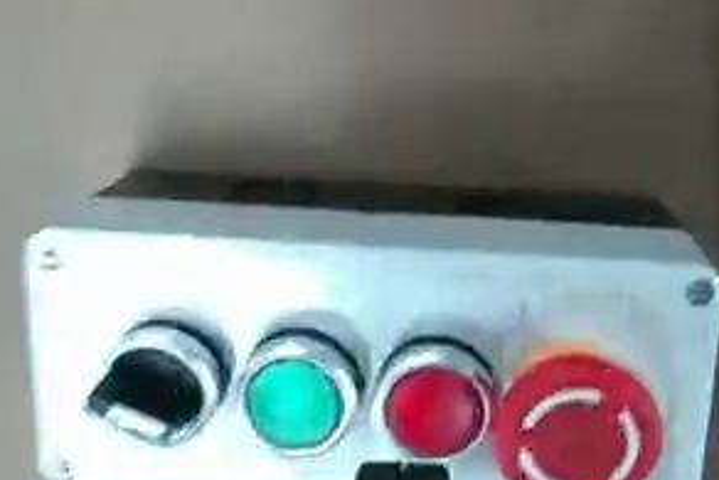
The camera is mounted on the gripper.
**Question:** Is a left pan the correct fix for the control box at pixel (247, 340) being off-centre?
**Answer:** yes

**Question:** Was the camera aimed too far right to have the red button at pixel (577, 432) centred?
**Answer:** no

**Question:** Which of the green button at pixel (291, 400) or the red button at pixel (577, 432) would a right-to-left scan of the image pass over first?
**Answer:** the red button

